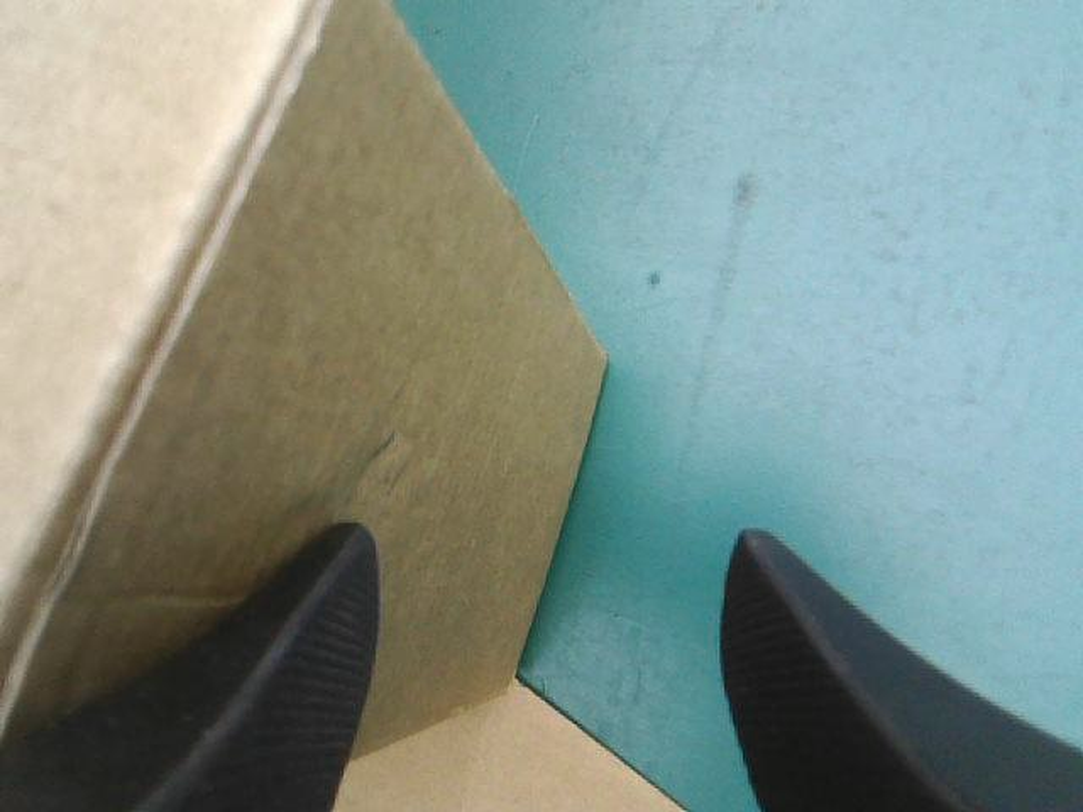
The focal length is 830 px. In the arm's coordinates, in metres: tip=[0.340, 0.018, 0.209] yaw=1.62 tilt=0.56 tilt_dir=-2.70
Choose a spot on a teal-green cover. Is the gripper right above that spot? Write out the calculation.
Teal-green cover: pixel (813, 254)
Going straight down, the gripper lands at: (645, 542)
Error right in the image ~ 0.049 m
Error up in the image ~ 0.086 m
Image right, in the arm's axes = (cos(yaw), sin(yaw)) = (cos(1.62), sin(1.62)) = (-0.049, 0.999)
Image up, in the arm's axes = (-sin(yaw), cos(yaw)) = (-0.999, -0.049)
Move = error right * image right + error up * image up = 0.049 * (-0.049, 0.999) + 0.086 * (-0.999, -0.049) = (-0.088, 0.045) m
Target = tip + move = (0.340, 0.018) + (-0.088, 0.045) = (0.252, 0.063) m
Distance to move = sqrt((-0.088)**2 + 0.045**2) = 0.099 m
Lined up (within 0.02 m)? 0.099 >= 0.02, so no
